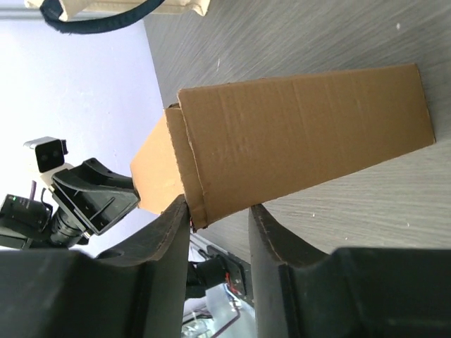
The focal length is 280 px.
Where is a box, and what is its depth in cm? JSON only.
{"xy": [238, 146], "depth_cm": 12.6}
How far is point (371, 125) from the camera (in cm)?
16.1
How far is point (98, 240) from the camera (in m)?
0.829
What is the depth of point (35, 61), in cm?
76.6
